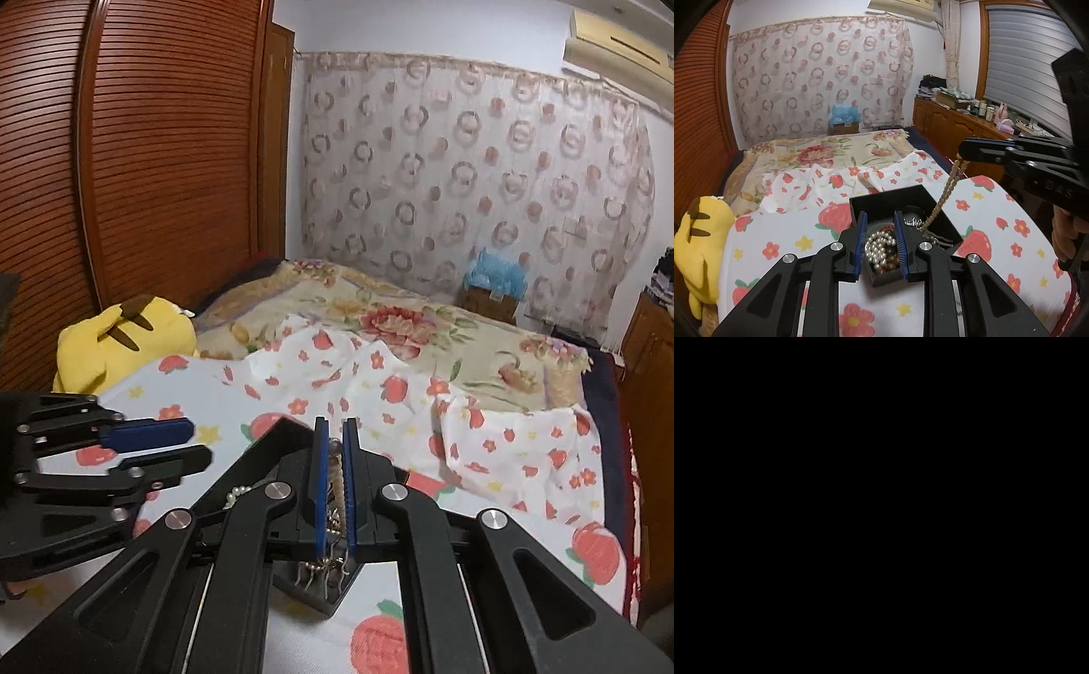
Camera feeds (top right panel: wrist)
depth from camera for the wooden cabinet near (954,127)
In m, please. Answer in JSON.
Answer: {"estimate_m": 1.506}
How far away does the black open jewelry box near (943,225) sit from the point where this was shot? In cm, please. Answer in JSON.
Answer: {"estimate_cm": 22.3}
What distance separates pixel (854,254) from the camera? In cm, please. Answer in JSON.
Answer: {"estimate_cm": 7.6}
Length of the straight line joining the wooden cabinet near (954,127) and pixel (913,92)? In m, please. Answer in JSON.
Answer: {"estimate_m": 0.891}
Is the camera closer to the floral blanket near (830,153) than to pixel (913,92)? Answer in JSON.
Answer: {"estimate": true}
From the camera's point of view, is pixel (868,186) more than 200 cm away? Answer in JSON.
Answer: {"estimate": false}
